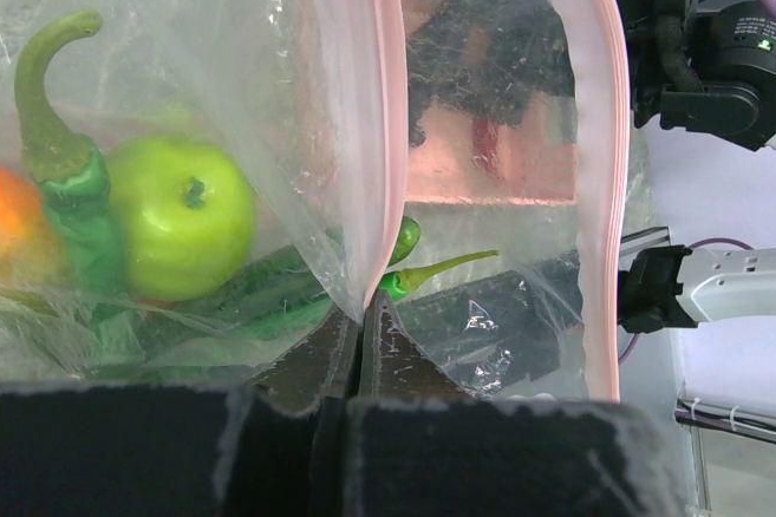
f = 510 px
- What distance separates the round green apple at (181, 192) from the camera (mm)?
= 221
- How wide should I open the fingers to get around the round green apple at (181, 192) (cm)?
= 5.7
